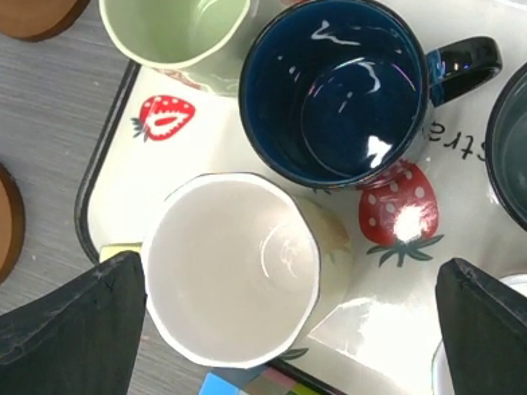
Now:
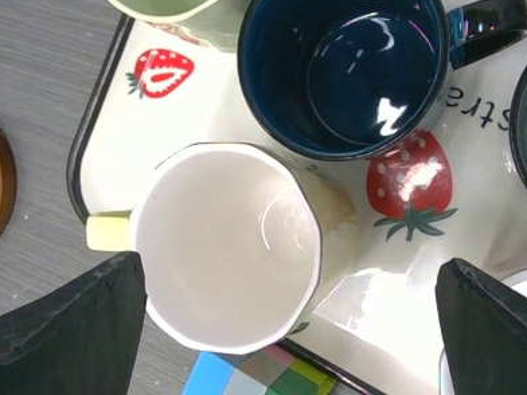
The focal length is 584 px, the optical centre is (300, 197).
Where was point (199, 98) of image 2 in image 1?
[199, 139]
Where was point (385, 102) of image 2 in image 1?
[373, 139]
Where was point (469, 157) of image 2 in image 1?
[453, 187]
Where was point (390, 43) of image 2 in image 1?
[376, 86]
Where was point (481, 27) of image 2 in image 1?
[457, 66]
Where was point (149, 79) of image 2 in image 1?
[153, 123]
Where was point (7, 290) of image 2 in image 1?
hidden
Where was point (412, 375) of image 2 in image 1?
out of view
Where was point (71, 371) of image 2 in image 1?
on the gripper
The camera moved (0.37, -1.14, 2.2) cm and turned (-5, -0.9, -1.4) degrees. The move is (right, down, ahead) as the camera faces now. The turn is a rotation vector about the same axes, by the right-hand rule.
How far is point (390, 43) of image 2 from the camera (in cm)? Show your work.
In image 1: (376, 86)
Lens distortion: small
Corrected for the turn = (376, 86) rotated by (5, 0.9, 1.4) degrees = (390, 34)
Disparity in y = 34 - 43 = -9 px, too small to triangulate
Estimated depth: about 29.7 cm
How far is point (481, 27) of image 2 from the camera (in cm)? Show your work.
In image 1: (457, 66)
Lens distortion: small
Corrected for the turn = (457, 66) rotated by (5, 0.9, 1.4) degrees = (475, 15)
Disparity in y = 15 - 27 = -12 px
Pixels from centre = 15 - 197 = -182 px
Depth = (focal length * move down - pixels from centre * move ahead) / disparity = (584 * (-1.14) - (-182) * 2.2) / (-12) = (-665.76 - (-400.4)) / (-12) = -265.36 / (-12) = 22.1 cm
